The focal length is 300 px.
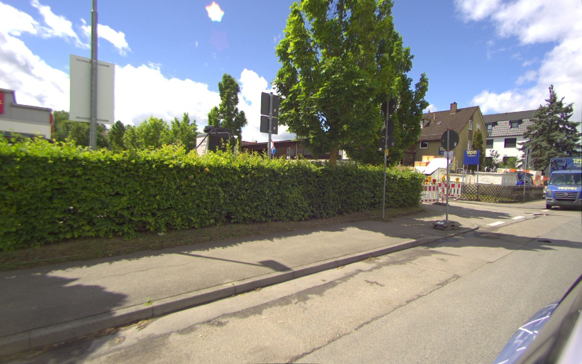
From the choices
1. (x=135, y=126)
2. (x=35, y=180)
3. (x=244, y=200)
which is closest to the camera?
(x=35, y=180)

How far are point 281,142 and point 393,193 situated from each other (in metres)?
29.9

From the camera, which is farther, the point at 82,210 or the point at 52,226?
the point at 82,210

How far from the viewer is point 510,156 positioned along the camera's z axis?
1571 inches

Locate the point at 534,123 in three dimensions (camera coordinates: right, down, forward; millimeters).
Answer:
(30870, -6628, 37505)

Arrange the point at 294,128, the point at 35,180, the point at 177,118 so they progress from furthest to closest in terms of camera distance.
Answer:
the point at 177,118, the point at 294,128, the point at 35,180

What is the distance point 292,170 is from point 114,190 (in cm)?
420

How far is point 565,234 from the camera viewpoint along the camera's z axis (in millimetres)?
8449

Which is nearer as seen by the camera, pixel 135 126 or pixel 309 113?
pixel 309 113

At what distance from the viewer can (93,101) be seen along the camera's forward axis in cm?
581

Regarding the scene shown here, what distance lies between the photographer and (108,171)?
531 cm

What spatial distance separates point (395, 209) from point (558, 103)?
124ft

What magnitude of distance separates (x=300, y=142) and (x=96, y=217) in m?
6.23

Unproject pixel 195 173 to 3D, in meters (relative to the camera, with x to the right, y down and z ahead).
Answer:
(-1.91, -0.10, 6.30)

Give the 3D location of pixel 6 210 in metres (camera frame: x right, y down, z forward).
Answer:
(-4.22, 0.47, 4.53)

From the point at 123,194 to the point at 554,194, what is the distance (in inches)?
858

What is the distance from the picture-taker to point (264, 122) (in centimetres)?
824

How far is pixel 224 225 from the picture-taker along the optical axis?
22.6 feet

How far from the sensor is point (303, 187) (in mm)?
8298

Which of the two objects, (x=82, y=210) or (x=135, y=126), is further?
(x=135, y=126)

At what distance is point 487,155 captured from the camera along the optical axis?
40.8 meters

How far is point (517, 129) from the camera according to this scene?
4616 centimetres

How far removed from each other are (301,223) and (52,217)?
17.2ft
